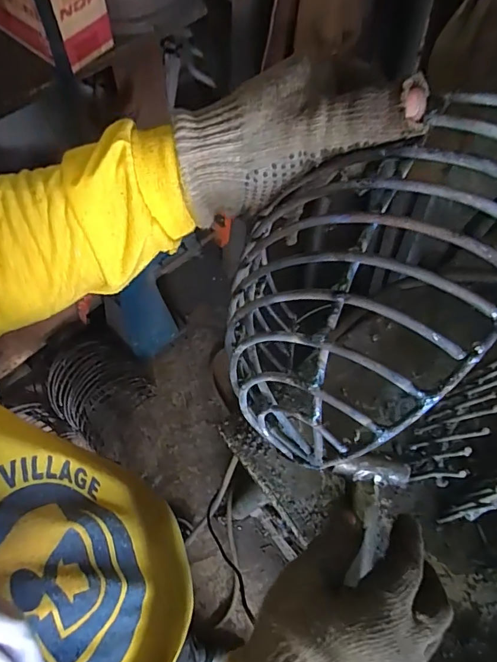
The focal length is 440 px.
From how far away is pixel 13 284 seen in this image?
0.304 metres

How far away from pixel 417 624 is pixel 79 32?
93.0cm

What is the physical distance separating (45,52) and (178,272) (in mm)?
547

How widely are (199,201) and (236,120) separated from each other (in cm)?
4.9

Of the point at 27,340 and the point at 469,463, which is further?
the point at 27,340

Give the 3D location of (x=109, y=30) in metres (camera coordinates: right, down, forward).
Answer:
(-0.246, -0.488, 0.850)

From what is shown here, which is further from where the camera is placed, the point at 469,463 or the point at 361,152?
the point at 469,463

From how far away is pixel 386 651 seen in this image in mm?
234

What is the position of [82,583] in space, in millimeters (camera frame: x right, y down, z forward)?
(-95, 144, 219)

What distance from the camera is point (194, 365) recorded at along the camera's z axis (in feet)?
4.676

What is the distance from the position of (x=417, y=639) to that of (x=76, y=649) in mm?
205

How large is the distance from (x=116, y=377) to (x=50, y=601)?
3.553 feet

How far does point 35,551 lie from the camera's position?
0.666 feet

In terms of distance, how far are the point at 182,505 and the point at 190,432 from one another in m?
0.223

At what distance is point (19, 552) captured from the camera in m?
0.193

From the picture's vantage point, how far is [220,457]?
1.292 m

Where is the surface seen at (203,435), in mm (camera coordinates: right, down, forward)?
(-147, 340, 1318)

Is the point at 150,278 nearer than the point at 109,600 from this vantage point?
No

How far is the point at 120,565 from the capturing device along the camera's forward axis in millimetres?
259

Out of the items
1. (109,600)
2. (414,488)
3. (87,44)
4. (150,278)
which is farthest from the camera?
(150,278)

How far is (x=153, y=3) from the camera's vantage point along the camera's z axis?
89.1cm

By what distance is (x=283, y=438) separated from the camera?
0.949 ft

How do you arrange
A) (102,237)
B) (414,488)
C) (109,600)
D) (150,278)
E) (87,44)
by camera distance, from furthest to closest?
(150,278) → (87,44) → (414,488) → (102,237) → (109,600)
